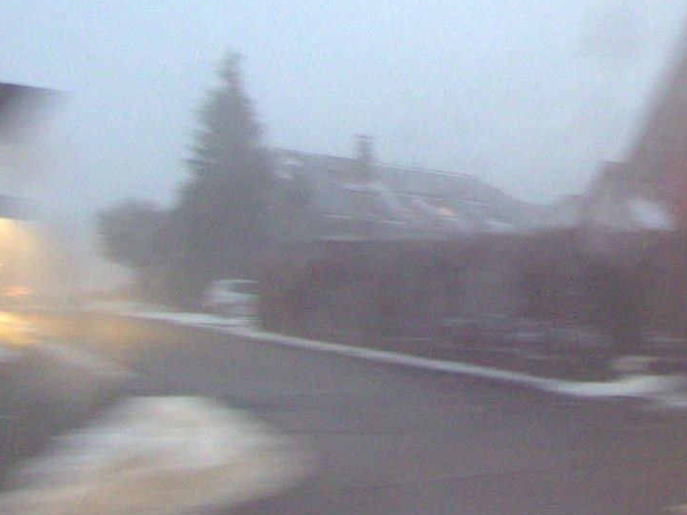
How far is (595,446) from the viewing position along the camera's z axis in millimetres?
8080

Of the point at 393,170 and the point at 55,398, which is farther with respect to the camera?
the point at 393,170

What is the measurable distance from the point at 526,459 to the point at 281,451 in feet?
6.44

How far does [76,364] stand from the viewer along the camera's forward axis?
1459 cm

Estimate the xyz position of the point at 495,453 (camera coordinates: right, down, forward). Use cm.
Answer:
(128, 158, 783)

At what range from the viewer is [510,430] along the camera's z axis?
28.4ft

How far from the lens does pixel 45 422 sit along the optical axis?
8569mm

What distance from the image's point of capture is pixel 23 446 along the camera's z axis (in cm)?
760

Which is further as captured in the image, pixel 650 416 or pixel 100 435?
pixel 650 416

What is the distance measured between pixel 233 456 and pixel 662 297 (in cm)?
838

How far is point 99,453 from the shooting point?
614 cm

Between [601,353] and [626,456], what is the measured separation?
587cm

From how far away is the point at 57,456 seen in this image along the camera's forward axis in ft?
23.5

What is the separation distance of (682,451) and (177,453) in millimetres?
4241

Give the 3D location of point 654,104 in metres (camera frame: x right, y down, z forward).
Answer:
(7.45, -3.56, 21.92)

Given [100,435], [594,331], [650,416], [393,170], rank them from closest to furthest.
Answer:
[100,435] → [650,416] → [594,331] → [393,170]

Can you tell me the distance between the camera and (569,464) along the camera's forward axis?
24.2 feet

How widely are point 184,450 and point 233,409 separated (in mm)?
2891

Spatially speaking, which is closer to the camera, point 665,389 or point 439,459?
point 439,459

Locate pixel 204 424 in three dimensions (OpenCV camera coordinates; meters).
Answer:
(-1.11, 1.32, 8.05)

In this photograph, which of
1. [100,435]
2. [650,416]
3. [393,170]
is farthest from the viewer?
[393,170]

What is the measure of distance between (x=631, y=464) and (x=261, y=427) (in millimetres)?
3538

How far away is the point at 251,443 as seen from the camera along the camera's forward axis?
8.13 m
